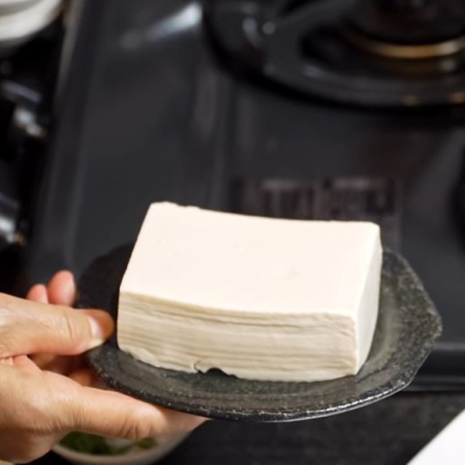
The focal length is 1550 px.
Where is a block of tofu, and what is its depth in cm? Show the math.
Pixel: (250, 295)
Edges: (120, 288), (378, 300)
Apparent span = √((378 - 120)² + (300 - 288)²) = 258 px
Physical span ≈ 11.4 cm
Distance = focal length × physical span / apparent span = 1550 × 11.4 / 258 = 68.5 cm
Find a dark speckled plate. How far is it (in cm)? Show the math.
Pixel: (274, 399)
Edges: (90, 361), (430, 349)
Apparent span = √((430 - 90)² + (361 - 349)²) = 340 px
Physical span ≈ 15.1 cm
Distance = focal length × physical span / apparent span = 1550 × 15.1 / 340 = 68.8 cm
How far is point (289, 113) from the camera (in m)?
0.957
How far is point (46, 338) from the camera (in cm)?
69.3
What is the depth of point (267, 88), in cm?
97.0
